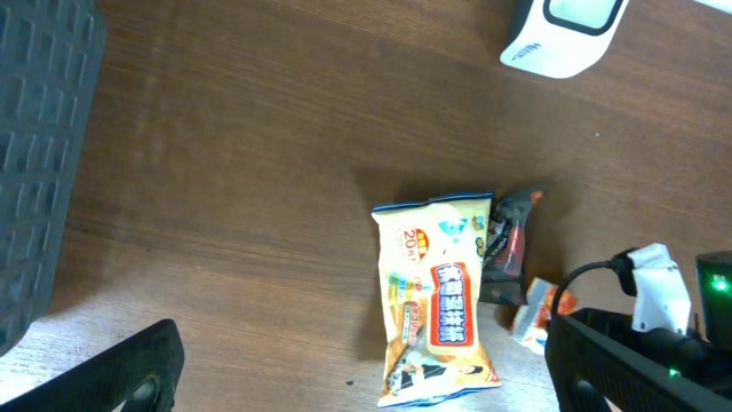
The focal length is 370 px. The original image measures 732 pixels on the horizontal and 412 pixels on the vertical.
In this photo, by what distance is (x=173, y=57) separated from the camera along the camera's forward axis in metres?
0.363

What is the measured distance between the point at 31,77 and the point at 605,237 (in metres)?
0.568

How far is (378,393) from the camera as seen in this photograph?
41.7 cm

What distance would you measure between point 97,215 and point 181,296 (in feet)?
0.372

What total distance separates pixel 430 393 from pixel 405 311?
0.084 m

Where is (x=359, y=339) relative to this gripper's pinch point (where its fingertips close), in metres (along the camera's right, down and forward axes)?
(-0.008, 0.112, 0.314)

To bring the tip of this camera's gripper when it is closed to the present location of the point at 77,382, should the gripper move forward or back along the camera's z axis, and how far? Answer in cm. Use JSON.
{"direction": "back", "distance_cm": 3.2}

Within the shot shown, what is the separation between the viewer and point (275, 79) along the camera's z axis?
14.86 inches

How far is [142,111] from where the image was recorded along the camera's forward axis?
0.362 metres

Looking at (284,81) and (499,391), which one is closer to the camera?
(284,81)

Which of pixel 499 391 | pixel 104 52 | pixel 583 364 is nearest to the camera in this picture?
pixel 583 364

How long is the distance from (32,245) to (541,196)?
479 millimetres

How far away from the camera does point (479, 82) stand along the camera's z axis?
40.7 cm

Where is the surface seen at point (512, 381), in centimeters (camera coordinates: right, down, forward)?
(17.3, 20.8, 43.9)

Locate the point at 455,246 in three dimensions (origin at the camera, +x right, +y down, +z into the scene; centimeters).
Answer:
(9.1, 4.0, 38.1)

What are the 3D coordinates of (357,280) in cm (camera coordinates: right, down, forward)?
(-1.1, 8.0, 40.4)

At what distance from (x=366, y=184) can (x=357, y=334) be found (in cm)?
16.5

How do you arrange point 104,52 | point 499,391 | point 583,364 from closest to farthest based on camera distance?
point 583,364, point 104,52, point 499,391

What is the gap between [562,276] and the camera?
437 millimetres

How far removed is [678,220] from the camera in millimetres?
454

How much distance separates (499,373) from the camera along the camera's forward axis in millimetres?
436

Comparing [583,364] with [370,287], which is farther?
[370,287]

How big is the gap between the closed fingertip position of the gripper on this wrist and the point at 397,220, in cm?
27.6

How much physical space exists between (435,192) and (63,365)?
16.51 inches

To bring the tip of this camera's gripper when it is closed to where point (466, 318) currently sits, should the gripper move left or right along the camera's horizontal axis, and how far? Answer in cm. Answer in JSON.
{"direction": "right", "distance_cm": 9.7}

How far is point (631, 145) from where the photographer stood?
1.435 feet
